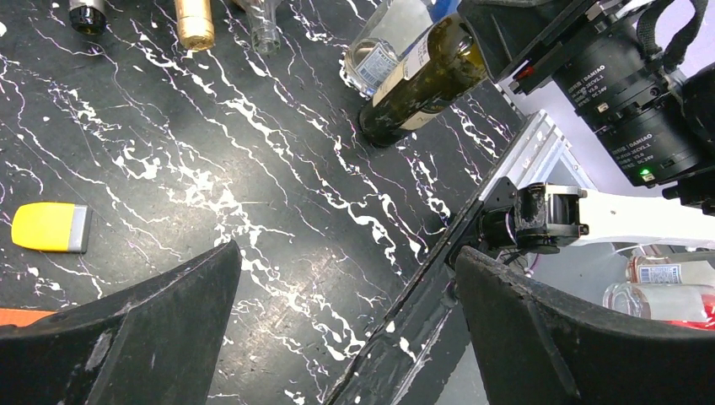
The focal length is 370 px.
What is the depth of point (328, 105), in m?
0.494
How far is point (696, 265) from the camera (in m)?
0.623
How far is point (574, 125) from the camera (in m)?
0.682
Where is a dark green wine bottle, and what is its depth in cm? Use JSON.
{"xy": [440, 71], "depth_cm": 35.2}
